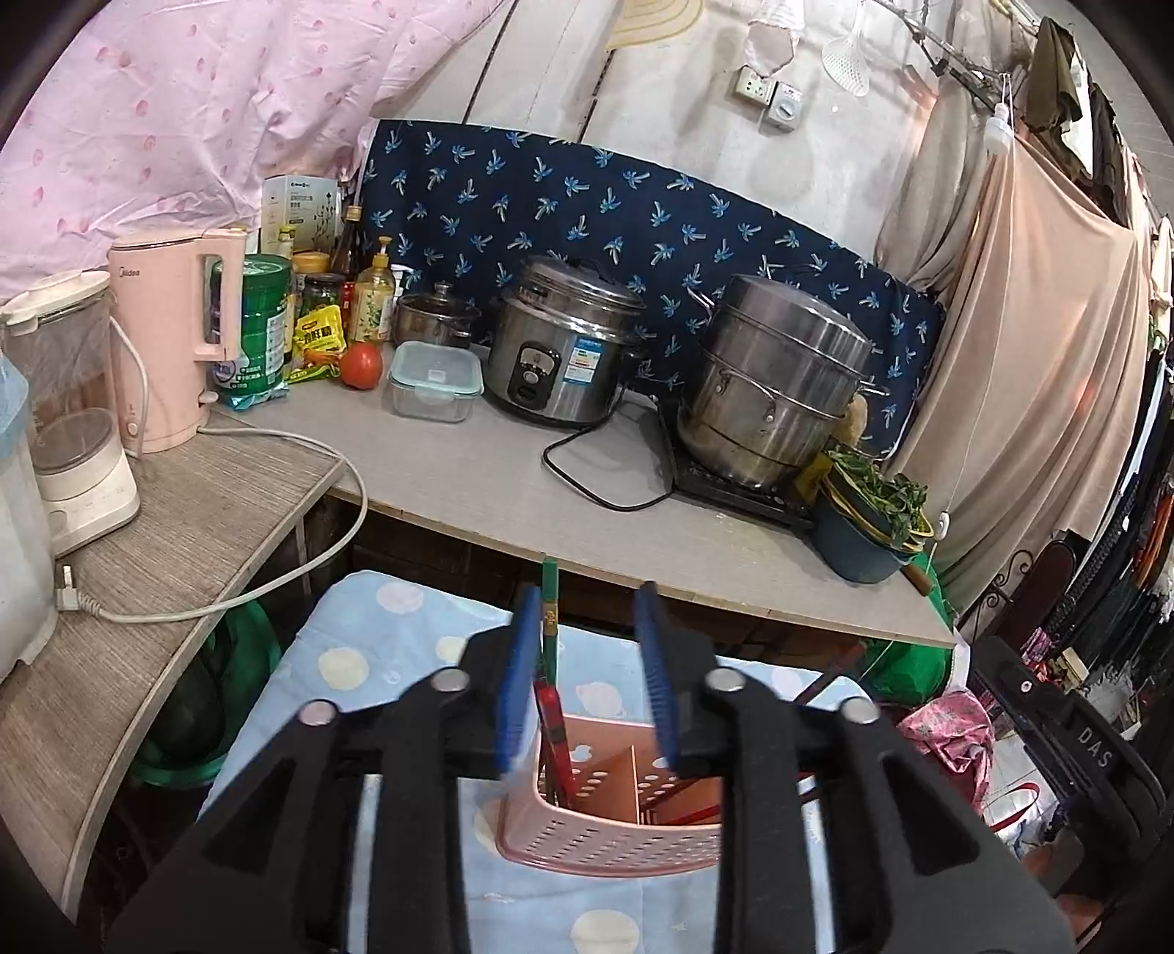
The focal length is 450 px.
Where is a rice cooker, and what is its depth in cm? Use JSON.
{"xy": [562, 342], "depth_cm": 67.9}
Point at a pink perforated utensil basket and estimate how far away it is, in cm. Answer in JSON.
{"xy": [610, 837], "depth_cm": 18.6}
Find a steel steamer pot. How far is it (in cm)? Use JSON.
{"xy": [771, 382], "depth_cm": 62.1}
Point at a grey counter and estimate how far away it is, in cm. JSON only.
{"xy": [514, 470], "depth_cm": 62.3}
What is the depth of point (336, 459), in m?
0.460
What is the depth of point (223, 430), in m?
0.407
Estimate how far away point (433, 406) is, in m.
0.640
